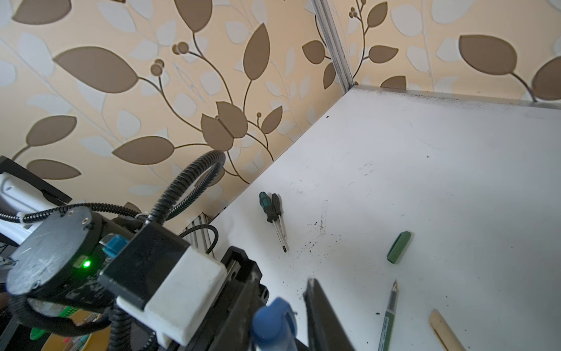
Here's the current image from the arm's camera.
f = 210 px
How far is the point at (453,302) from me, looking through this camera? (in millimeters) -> Somewhere near 287 mm.
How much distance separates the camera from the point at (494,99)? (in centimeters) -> It's about 45 cm away.
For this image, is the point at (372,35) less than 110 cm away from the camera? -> Yes.
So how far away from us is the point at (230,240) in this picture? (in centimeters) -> Depth: 60 cm.
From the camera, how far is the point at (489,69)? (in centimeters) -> The depth is 43 cm.
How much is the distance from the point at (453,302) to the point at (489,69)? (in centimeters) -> Roughly 45 cm.
